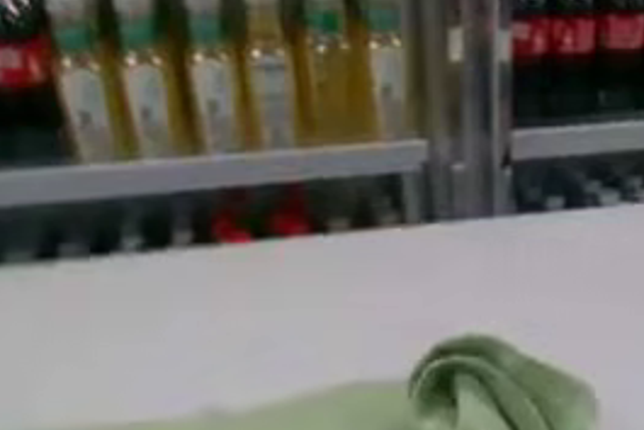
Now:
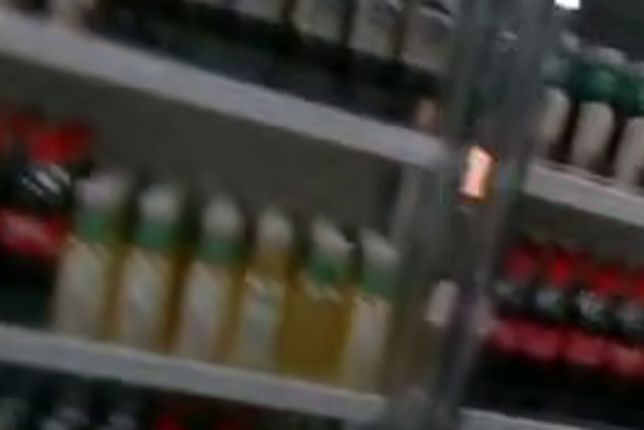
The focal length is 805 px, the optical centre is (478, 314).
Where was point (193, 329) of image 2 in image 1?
[212, 121]
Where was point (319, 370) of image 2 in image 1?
[353, 130]
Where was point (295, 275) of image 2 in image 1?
[296, 34]
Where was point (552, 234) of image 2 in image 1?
out of view
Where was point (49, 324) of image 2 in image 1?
[72, 156]
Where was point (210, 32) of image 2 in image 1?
out of view
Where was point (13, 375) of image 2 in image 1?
[67, 219]
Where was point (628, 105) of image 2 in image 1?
out of view
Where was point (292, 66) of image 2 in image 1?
out of view
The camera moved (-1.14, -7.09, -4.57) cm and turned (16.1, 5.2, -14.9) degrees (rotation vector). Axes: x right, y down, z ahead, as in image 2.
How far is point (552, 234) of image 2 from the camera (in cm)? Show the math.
Same point in image 1: out of view, so can't triangulate
Depth by eye ≈ 152.9 cm
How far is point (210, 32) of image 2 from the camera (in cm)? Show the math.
Same point in image 1: out of view, so can't triangulate
Depth by eye ≈ 103.2 cm
